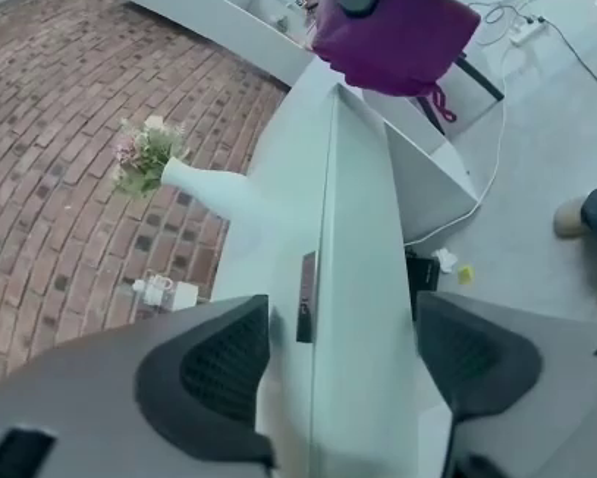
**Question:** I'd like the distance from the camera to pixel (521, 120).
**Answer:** Pixel (521, 120) is at a depth of 42.5 cm.

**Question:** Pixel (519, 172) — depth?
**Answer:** The camera is separated from pixel (519, 172) by 42.1 cm.

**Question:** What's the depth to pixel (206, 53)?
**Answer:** The depth at pixel (206, 53) is 98.0 cm.

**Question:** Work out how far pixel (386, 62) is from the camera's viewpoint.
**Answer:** Pixel (386, 62) sits 10.8 cm from the camera.

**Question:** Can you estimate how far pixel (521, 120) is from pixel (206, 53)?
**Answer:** The real-world distance between pixel (206, 53) and pixel (521, 120) is approximately 156.5 cm.

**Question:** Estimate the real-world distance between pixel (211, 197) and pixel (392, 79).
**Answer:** Straight-line distance, pixel (211, 197) to pixel (392, 79): 41.3 cm.

